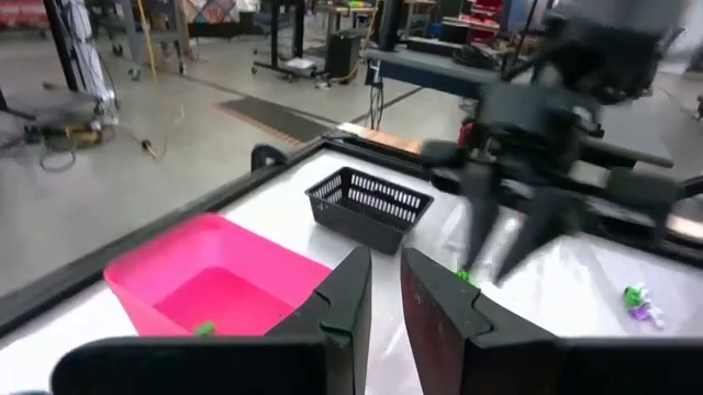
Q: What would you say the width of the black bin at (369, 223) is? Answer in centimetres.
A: Around 16.3 cm.
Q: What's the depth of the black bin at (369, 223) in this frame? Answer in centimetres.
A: Around 45.7 cm.
